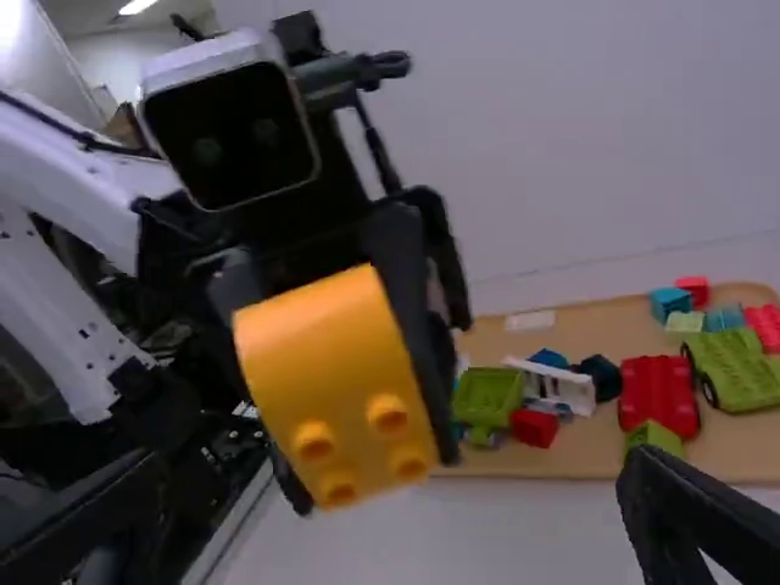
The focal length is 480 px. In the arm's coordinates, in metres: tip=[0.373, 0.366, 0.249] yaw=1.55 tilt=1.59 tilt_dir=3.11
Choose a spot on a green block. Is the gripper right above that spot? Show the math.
Green block: at (488, 393)
Spot straight below the gripper: (395, 473)
Error right in the picture ≈ 0.015 m
Error up in the picture ≈ 0.332 m
Picture right, in the arm's axes = (cos(yaw), sin(yaw)) = (cos(1.55), sin(1.55)) = (0.021, 1.000)
Picture up, in the arm's axes = (-sin(yaw), cos(yaw)) = (-1.000, 0.021)
Move = error right · picture right + error up · picture up = 0.015 · (0.021, 1.000) + 0.332 · (-1.000, 0.021) = (-0.332, 0.022) m
Goal = tip + move = (0.373, 0.366) + (-0.332, 0.022) = (0.041, 0.388) m
Distance to move = √((-0.332)² + 0.022²) = 0.333 m
Lined up (within 0.02 m)? 0.333 ≥ 0.02, so no
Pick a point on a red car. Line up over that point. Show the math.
Red car: at (658, 393)
Spot straight below the gripper: (395, 473)
Error right in the picture ≈ 0.157 m
Error up in the picture ≈ 0.273 m
Picture right, in the arm's axes = (cos(yaw), sin(yaw)) = (cos(1.55), sin(1.55)) = (0.021, 1.000)
Picture up, in the arm's axes = (-sin(yaw), cos(yaw)) = (-1.000, 0.021)
Move = error right · picture right + error up · picture up = 0.157 · (0.021, 1.000) + 0.273 · (-1.000, 0.021) = (-0.270, 0.163) m
Goal = tip + move = (0.373, 0.366) + (-0.270, 0.163) = (0.103, 0.529) m
Distance to move = √((-0.270)² + 0.163²) = 0.315 m
Lined up before moving (within 0.02 m)? 0.315 ≥ 0.02, so no
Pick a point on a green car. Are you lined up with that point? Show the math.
Green car: at (737, 367)
Spot straight below the gripper: (395, 473)
Error right in the picture ≈ 0.230 m
Error up in the picture ≈ 0.281 m
Picture right, in the arm's axes = (cos(yaw), sin(yaw)) = (cos(1.55), sin(1.55)) = (0.021, 1.000)
Picture up, in the arm's axes = (-sin(yaw), cos(yaw)) = (-1.000, 0.021)
Move = error right · picture right + error up · picture up = 0.230 · (0.021, 1.000) + 0.281 · (-1.000, 0.021) = (-0.276, 0.236) m
Goal = tip + move = (0.373, 0.366) + (-0.276, 0.236) = (0.097, 0.602) m
Distance to move = √((-0.276)² + 0.236²) = 0.363 m
Lined up (within 0.02 m)? 0.363 ≥ 0.02, so no
